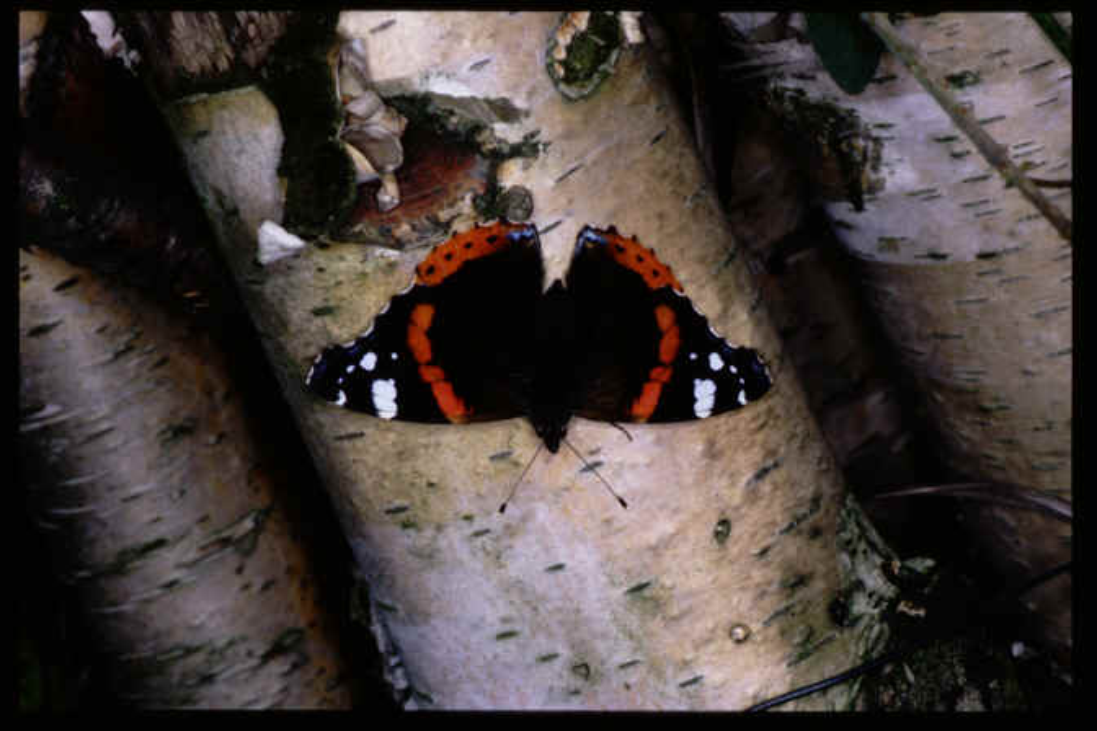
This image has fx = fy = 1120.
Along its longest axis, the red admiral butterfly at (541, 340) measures 6.1 cm.
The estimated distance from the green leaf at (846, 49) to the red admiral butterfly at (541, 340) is 6.0 cm.
